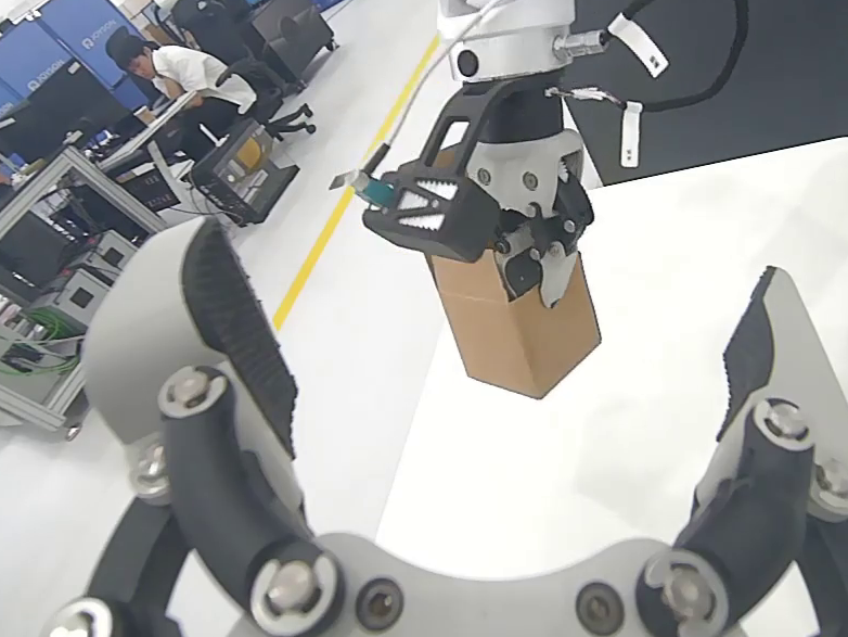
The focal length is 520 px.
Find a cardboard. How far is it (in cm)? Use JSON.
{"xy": [523, 346], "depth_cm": 37.2}
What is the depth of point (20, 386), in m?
2.322
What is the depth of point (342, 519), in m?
1.477
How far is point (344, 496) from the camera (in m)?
1.526
